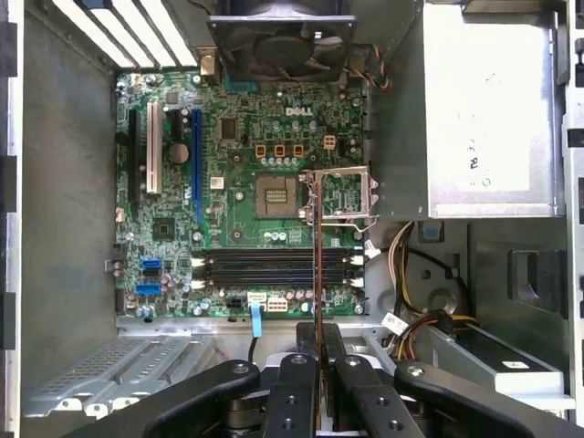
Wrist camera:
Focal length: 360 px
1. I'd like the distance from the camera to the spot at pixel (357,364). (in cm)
11.3 cm.
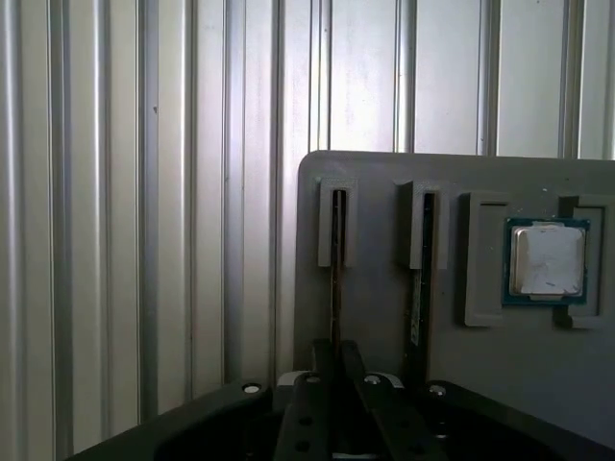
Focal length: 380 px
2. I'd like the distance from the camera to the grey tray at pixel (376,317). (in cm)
16.7 cm.
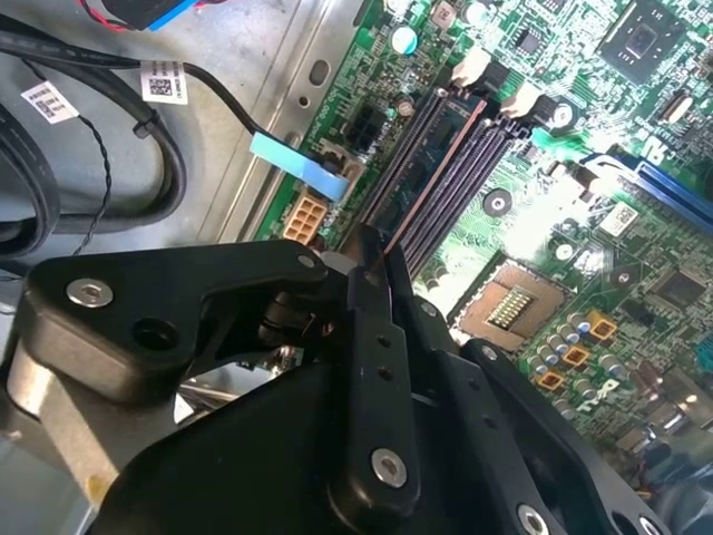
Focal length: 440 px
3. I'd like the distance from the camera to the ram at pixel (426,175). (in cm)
16.5 cm.
